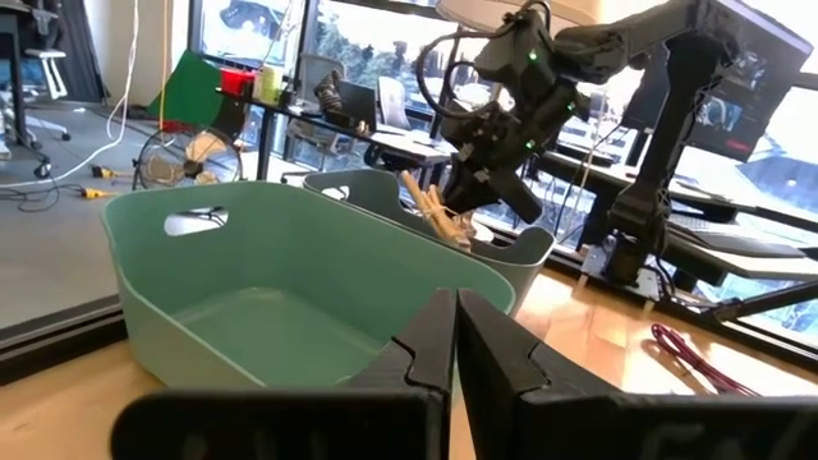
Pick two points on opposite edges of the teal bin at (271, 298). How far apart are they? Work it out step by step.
Real span ~ 27.9 cm
Edges: (119, 287), (505, 281)
Apparent span = sqrt((505 - 119)**2 + (287 - 281)**2) = 386 px
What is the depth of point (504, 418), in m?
0.06
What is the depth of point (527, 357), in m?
0.07
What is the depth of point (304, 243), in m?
0.43
